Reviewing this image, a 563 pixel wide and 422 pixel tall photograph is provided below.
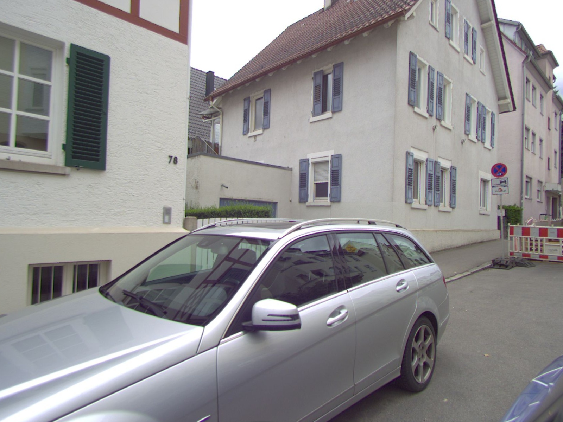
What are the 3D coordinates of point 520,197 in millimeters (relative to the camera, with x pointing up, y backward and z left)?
(738, -20357, -13359)

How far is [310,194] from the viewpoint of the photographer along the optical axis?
41.4ft

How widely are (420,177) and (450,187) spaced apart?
2.17 meters

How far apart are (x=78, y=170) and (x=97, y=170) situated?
0.76ft

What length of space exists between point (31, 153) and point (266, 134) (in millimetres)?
10658

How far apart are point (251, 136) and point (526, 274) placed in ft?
34.9

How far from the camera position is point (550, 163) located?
25.4m

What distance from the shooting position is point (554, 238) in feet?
37.3

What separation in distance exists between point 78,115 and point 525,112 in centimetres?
2316

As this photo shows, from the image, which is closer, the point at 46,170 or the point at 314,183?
the point at 46,170

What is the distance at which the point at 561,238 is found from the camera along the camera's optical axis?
11365 millimetres

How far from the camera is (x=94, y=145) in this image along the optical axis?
4.58 meters

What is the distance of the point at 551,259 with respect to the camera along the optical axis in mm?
10966

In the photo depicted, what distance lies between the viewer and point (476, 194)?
49.2ft

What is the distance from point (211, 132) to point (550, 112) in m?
23.6

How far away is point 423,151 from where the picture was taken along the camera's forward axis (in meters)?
11.6

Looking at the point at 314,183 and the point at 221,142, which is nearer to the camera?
the point at 314,183

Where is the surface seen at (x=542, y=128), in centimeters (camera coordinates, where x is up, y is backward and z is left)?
(511, -2330, -1667)

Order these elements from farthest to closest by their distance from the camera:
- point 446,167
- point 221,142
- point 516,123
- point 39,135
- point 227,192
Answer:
point 516,123 > point 221,142 > point 446,167 > point 227,192 > point 39,135

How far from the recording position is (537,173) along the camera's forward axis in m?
22.6

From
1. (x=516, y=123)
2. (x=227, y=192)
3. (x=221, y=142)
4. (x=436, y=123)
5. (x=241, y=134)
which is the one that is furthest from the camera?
(x=516, y=123)

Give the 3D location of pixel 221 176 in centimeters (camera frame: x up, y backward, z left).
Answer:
(104, -1092, 191)
